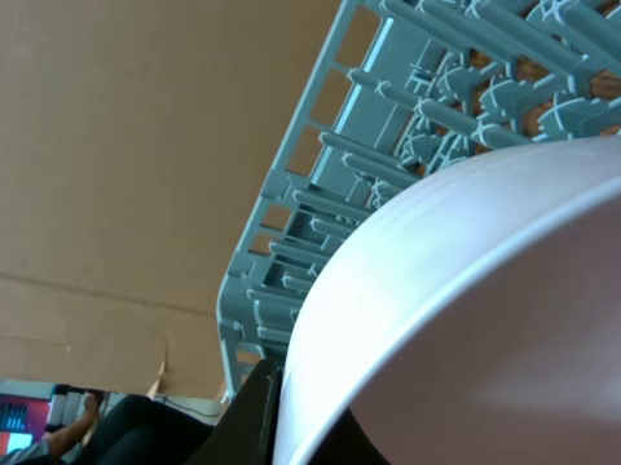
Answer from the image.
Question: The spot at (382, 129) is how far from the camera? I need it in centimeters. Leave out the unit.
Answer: 39.5

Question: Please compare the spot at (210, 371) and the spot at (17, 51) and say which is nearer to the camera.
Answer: spot at (17, 51)

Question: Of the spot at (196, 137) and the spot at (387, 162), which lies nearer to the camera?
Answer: spot at (387, 162)

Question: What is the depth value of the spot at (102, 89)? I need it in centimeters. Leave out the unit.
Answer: 40.4

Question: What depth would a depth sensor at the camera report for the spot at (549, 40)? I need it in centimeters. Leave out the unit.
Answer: 22.9

